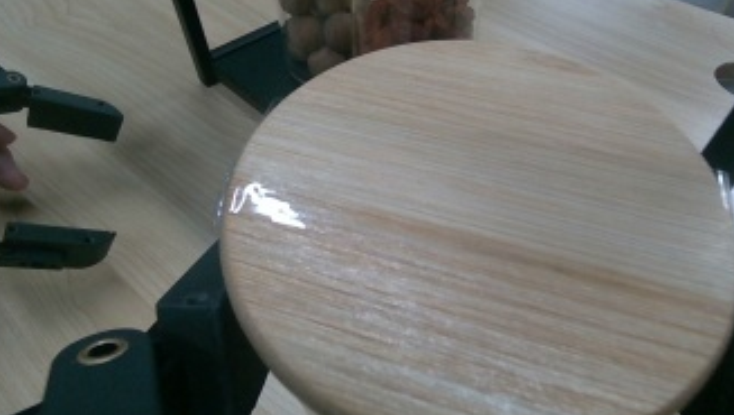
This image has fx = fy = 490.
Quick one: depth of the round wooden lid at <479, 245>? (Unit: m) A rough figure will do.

0.07 m.

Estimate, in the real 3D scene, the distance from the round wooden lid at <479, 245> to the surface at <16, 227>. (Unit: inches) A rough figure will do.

8 in.

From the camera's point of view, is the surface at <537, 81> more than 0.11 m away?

No.

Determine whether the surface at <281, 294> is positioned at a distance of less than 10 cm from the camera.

Yes.

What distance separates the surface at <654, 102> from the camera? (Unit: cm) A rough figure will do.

31 cm.

